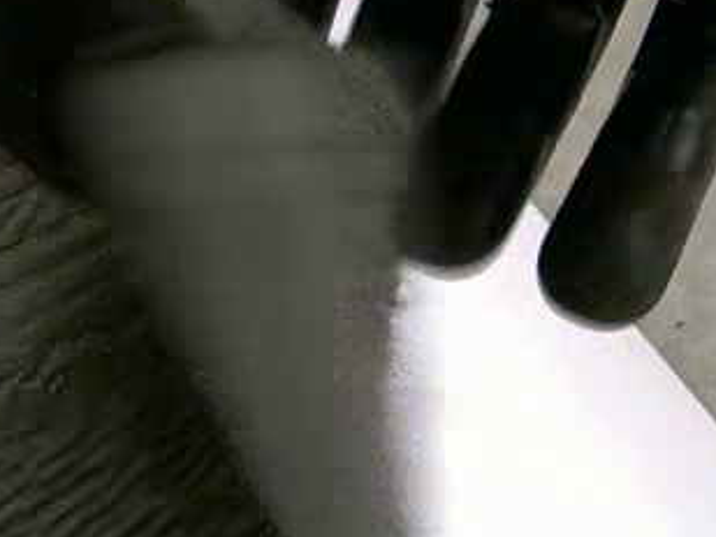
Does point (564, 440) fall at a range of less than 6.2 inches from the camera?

No

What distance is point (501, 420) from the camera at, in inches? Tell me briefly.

In camera coordinates, point (501, 420) has a depth of 11.9 inches.

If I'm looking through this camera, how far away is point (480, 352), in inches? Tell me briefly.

The depth at point (480, 352) is 13.0 inches.

